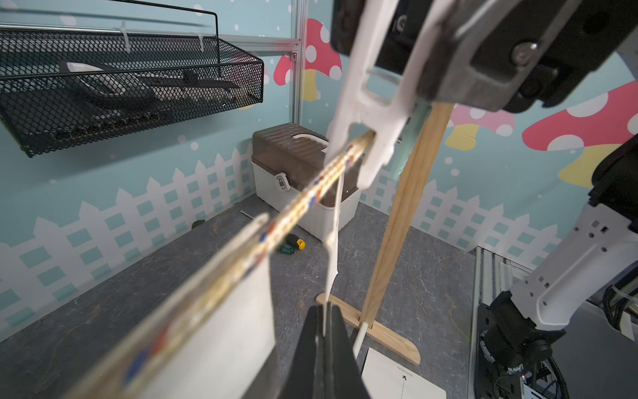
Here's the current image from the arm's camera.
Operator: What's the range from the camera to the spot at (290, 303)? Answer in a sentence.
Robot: The estimated depth of the spot at (290, 303) from the camera is 48.8 cm.
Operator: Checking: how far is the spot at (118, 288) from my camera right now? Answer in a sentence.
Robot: As far as I can tell, the spot at (118, 288) is 46.8 cm from the camera.
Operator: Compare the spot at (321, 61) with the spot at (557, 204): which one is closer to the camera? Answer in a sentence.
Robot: In the depth comparison of the spot at (321, 61) and the spot at (557, 204), the closer one is the spot at (557, 204).
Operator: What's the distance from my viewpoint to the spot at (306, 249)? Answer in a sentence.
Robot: Seen from the camera, the spot at (306, 249) lies at a depth of 60.9 cm.
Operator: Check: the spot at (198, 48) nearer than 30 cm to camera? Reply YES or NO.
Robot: NO.
